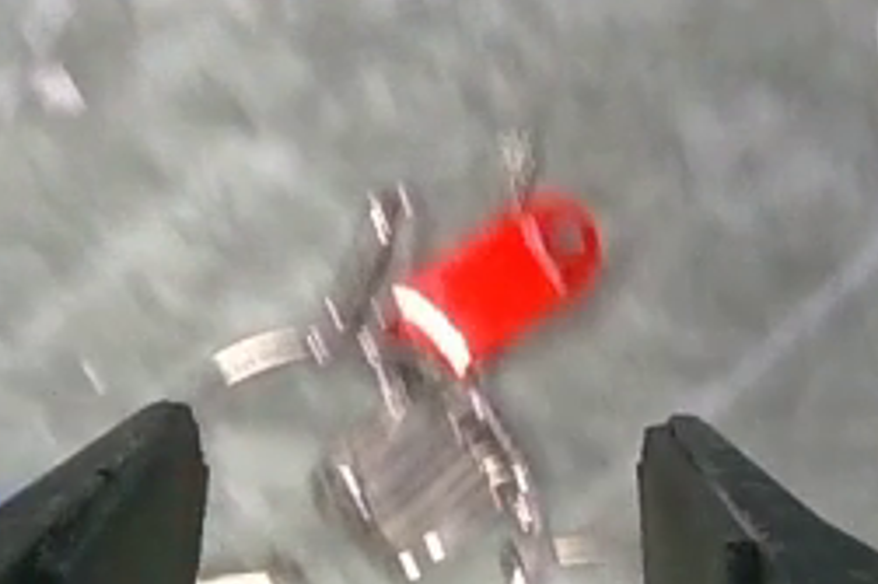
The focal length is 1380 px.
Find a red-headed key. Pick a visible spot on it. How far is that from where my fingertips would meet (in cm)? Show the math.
Where the fingertips would meet: pixel (445, 429), depth ≈ 14.9 cm
Red-headed key: pixel (501, 285), depth ≈ 27.9 cm
Forward = object depth - fingertip depth = 27.9 - 14.9 = 13.0 cm
Right of the fingertips ≈ 0.9 cm
Down from the fingertips ≈ -1.4 cm
Total distance = √(forward² + right² + down²) = √(13.0² + 0.9² + (-1.4)²) = 13.1 cm
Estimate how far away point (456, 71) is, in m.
0.293
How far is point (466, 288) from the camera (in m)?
0.280
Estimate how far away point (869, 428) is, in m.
0.294
